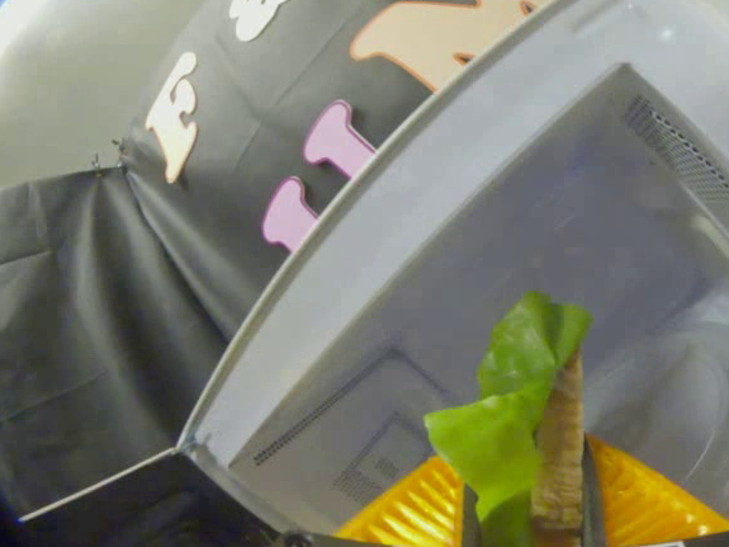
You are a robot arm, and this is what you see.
Can you see whether the surface at (x=383, y=287) or the surface at (x=465, y=543) is farther from the camera?
[a] the surface at (x=465, y=543)
[b] the surface at (x=383, y=287)
Answer: [b]
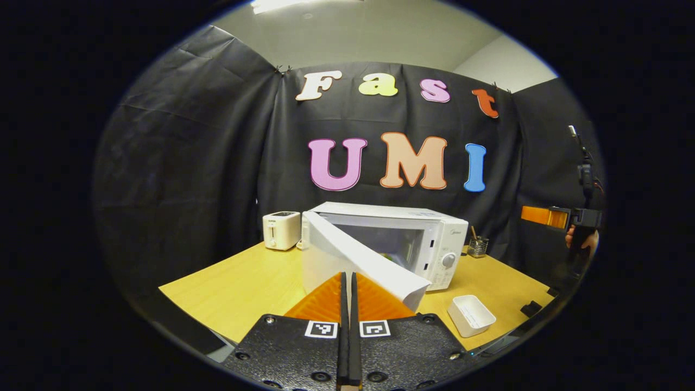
Can you see whether the surface at (x=281, y=88) or the surface at (x=230, y=168) is farther from the camera?
[a] the surface at (x=281, y=88)
[b] the surface at (x=230, y=168)
Answer: [a]
